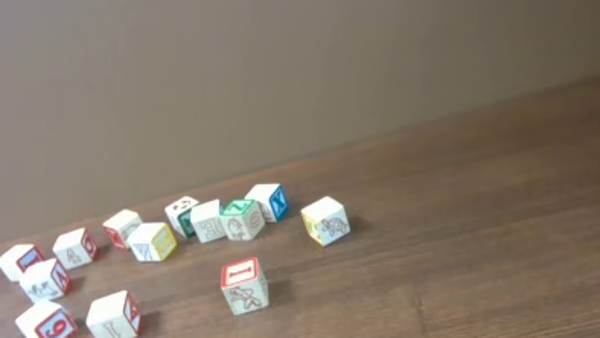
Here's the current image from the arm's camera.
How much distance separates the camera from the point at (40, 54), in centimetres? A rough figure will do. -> The camera is 57 cm from the point at (40, 54).
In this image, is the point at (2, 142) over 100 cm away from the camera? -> nope
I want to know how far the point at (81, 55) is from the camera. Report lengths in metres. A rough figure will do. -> 0.57 m.
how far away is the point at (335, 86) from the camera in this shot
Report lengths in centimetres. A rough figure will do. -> Depth: 60 cm.
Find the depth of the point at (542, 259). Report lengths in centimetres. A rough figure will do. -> It's roughly 35 cm from the lens.
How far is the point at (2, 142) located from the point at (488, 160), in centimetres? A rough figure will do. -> They're about 56 cm apart.
